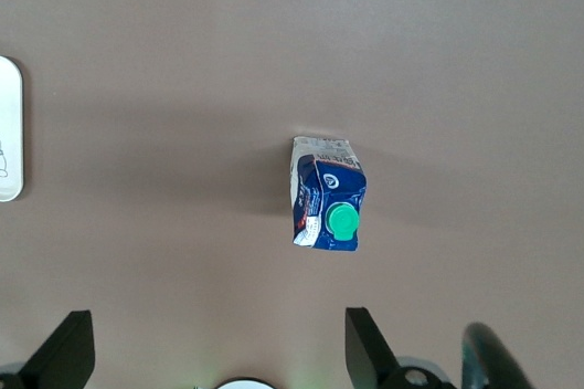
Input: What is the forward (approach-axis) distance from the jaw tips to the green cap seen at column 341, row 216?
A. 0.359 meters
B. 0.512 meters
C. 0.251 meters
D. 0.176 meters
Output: C. 0.251 meters
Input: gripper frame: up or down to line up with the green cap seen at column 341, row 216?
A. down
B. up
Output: A. down
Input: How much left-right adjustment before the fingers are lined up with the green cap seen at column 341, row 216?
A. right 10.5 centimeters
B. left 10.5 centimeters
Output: A. right 10.5 centimeters
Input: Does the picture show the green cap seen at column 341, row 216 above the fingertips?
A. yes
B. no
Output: A. yes
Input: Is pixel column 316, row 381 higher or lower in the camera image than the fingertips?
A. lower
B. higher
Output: A. lower
